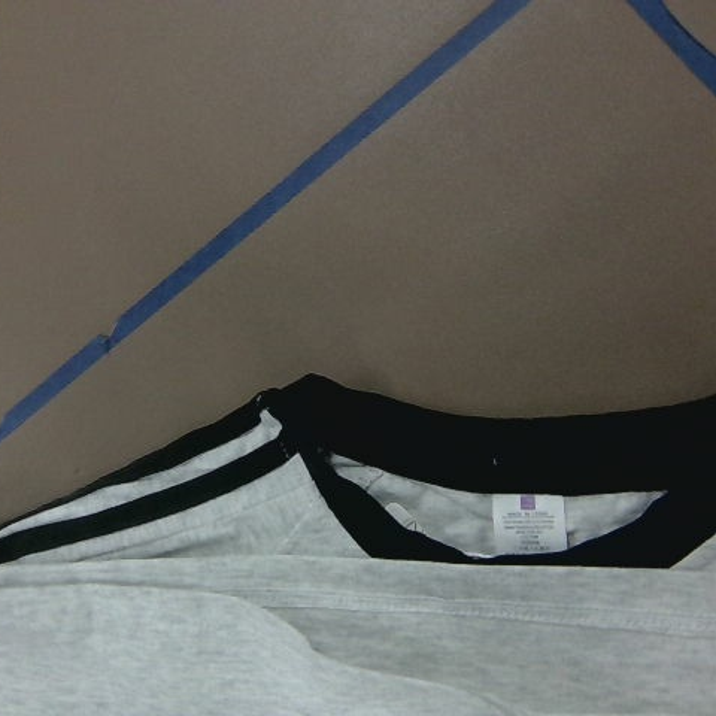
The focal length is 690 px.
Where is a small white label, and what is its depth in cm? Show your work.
Pixel: (530, 521)
Opposite edges: (494, 523), (564, 523)
Size in the image = 564 − 494 = 70 px
Real size ≈ 2.5 cm
Distance from the camera = focal length × real size ÷ size in the image = 690 × 2.5 ÷ 70 = 24.6 cm
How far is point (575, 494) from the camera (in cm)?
25.5
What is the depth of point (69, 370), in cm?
32.9
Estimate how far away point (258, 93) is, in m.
0.308
